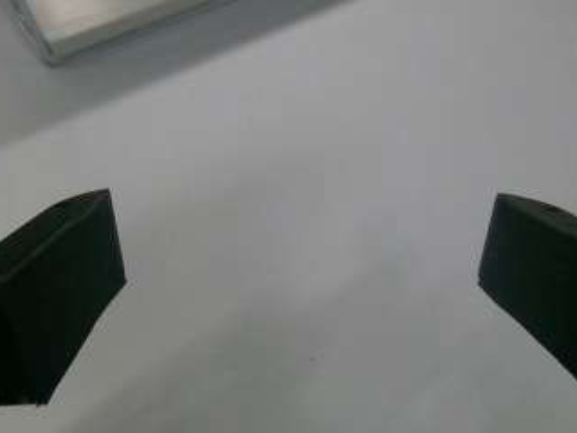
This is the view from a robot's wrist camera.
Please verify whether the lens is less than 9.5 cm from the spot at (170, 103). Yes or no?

no

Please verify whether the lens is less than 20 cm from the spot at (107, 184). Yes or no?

yes

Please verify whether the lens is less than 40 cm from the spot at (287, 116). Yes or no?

yes

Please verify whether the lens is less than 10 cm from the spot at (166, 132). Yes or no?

no

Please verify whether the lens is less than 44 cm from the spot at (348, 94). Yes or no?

yes

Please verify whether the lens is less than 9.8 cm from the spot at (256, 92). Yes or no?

no

